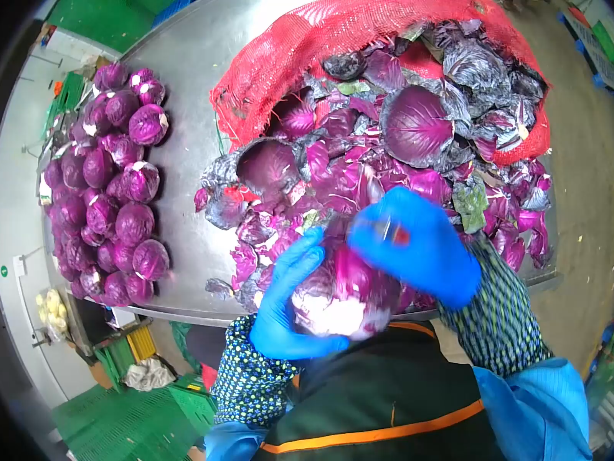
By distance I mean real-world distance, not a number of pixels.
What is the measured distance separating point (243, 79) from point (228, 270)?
0.415 m

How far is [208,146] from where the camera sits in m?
0.526

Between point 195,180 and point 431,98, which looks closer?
point 431,98

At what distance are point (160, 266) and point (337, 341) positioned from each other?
53.1 centimetres

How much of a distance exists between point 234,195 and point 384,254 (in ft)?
1.184

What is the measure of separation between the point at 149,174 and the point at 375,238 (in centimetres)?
59.0

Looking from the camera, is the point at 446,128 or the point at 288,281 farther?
the point at 446,128

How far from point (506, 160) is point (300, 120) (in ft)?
1.360

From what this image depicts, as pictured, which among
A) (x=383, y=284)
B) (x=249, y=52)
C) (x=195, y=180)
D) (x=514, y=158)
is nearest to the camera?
(x=383, y=284)

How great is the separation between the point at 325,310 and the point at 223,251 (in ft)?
1.286

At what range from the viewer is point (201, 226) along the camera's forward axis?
1.768 ft

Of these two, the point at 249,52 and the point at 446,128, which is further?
the point at 249,52

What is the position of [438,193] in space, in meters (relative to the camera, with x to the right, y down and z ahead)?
(0.215, -0.060, 0.339)

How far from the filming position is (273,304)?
0.723 feet

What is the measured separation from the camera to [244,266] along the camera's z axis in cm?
50.7

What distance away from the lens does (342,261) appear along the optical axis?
0.665 feet

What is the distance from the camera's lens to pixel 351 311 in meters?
0.191

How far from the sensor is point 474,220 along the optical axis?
297mm

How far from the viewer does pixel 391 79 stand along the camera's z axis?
0.403 meters

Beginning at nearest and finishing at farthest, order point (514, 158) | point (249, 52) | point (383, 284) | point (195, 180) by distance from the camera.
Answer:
point (383, 284)
point (514, 158)
point (249, 52)
point (195, 180)

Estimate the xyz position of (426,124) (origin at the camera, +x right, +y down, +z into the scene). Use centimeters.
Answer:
(20.1, -18.2, 33.4)

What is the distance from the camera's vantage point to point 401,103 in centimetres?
33.0

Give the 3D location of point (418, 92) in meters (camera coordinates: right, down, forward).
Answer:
(0.176, -0.224, 0.301)
